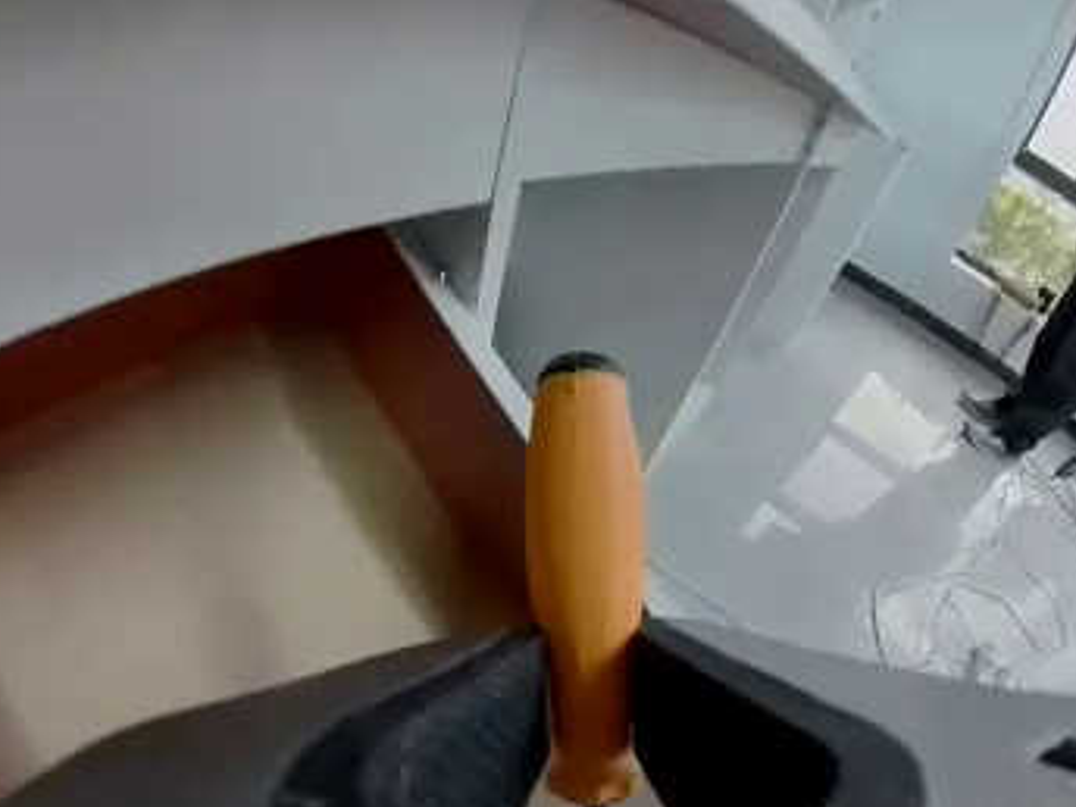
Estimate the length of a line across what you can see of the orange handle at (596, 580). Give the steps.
Physical size ~ 2.4 cm
Endpoints: (530, 580), (642, 580)
Size in pixels = 642 - 530 = 112 px
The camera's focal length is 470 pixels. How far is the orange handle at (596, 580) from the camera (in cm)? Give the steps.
Distance from the camera = focal length * physical size / size in pixels = 470 * 2.4 / 112 = 10.1 cm
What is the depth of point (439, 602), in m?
0.220
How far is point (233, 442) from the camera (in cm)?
20.3
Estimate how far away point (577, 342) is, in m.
0.899
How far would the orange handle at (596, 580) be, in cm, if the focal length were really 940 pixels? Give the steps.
Distance from the camera = focal length * physical size / size in pixels = 940 * 2.4 / 112 = 20.1 cm
